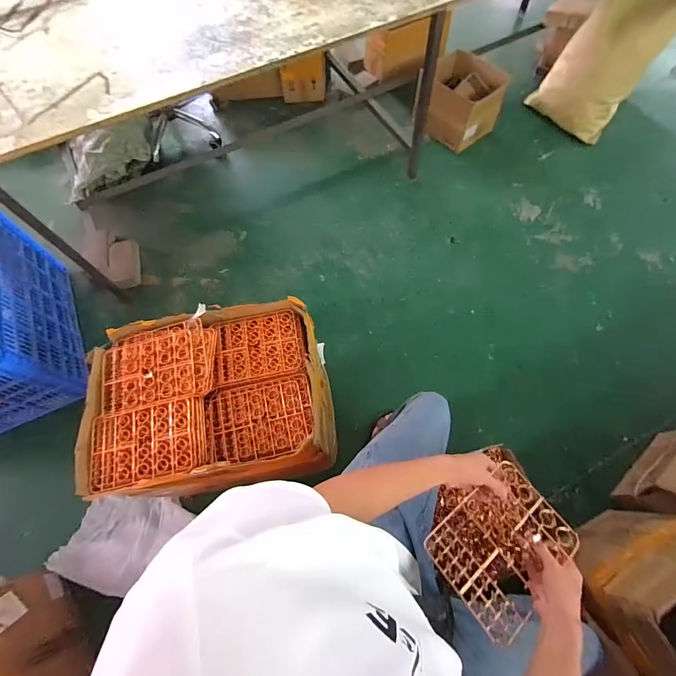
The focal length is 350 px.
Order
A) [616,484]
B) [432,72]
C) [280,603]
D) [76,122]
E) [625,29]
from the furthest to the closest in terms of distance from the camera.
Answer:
[625,29] > [432,72] > [616,484] > [76,122] > [280,603]

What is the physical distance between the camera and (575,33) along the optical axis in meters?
1.457

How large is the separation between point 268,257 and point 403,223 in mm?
592

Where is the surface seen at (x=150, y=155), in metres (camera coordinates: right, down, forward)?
(-0.828, -0.806, 1.541)

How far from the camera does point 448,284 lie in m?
1.376

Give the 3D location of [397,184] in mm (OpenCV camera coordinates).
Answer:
(265, -683, 1554)

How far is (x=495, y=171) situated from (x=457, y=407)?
3.532ft

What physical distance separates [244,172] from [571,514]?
1815 millimetres

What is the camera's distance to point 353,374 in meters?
1.300

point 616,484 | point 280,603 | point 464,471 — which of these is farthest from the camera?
point 616,484

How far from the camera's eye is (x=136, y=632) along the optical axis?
0.544 feet

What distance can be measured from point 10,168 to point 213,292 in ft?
3.702

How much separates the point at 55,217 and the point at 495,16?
8.587ft

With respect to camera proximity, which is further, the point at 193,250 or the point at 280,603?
the point at 193,250

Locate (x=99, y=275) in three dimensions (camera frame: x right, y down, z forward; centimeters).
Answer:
(-87.6, -22.8, 127.8)

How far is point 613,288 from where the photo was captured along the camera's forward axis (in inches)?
56.25

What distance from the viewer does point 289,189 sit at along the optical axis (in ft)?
5.311

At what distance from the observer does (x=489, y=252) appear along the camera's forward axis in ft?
4.661

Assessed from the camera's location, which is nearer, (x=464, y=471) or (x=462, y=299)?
(x=464, y=471)

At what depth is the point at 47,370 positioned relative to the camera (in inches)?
43.94

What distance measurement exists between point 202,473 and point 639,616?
0.882m

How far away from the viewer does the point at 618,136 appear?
1469 mm

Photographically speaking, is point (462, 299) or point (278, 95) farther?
point (278, 95)
